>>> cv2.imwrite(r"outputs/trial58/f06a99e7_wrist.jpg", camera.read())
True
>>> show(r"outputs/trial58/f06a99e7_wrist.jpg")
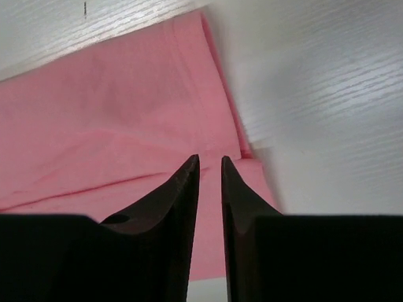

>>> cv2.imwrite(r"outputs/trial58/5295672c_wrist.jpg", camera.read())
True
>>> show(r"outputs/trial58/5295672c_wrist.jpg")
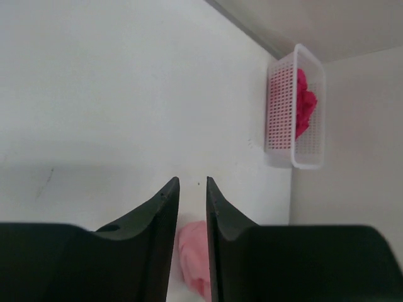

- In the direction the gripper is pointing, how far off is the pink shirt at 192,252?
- 3 in.
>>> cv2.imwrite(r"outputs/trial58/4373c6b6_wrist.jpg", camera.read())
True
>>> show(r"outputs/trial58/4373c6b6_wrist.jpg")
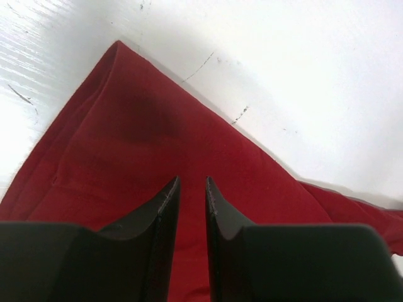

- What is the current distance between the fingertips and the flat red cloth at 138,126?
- 2 in.
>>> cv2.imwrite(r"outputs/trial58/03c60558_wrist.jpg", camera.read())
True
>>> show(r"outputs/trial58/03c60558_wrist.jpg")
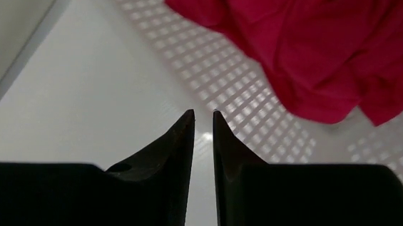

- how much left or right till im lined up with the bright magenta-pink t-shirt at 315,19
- 3 in right.
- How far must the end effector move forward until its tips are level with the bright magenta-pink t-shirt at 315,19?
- 4 in.
